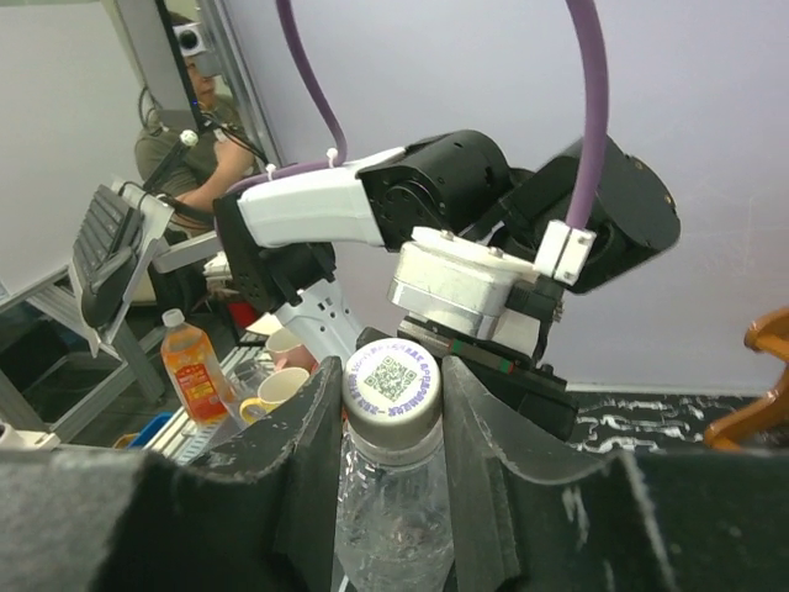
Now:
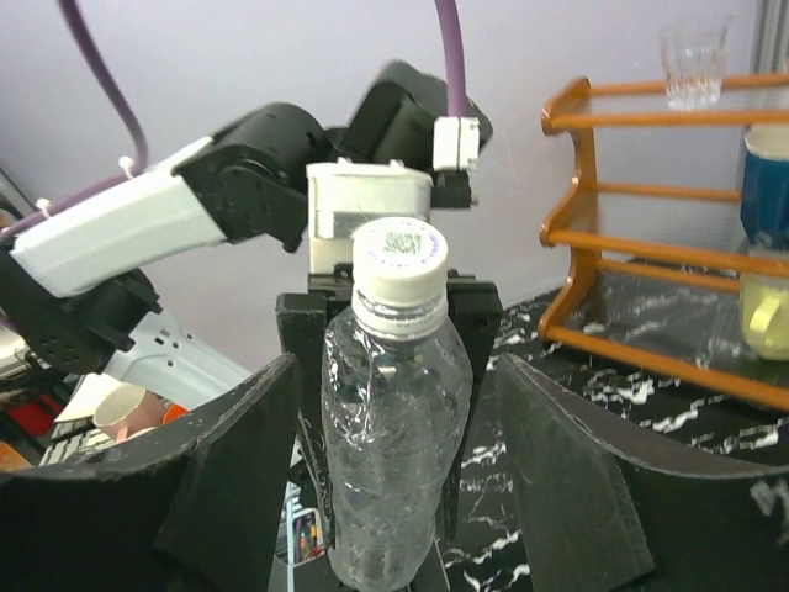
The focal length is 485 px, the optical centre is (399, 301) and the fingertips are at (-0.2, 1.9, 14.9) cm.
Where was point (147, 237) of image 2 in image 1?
[326, 221]
